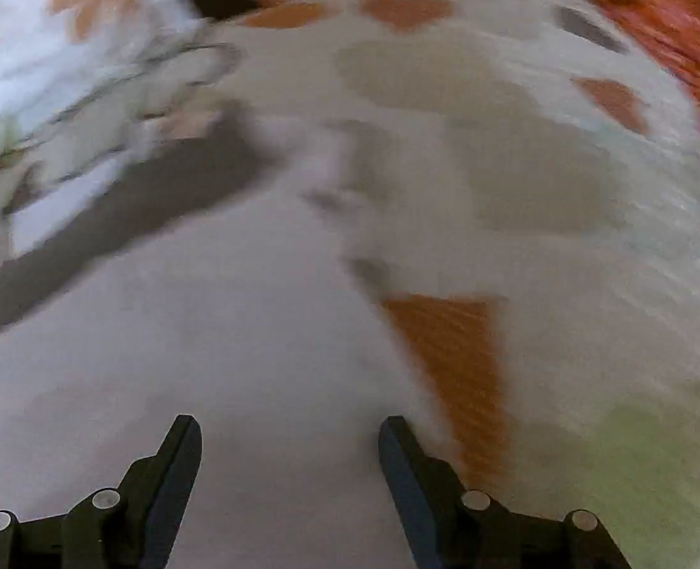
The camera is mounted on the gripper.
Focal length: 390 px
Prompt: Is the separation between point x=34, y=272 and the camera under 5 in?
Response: no

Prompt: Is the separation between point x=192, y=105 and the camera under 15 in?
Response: yes

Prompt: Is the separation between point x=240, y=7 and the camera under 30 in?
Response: yes

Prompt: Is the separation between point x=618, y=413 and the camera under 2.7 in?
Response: no

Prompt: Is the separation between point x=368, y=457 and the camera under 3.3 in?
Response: no

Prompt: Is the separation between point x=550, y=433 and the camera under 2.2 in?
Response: no

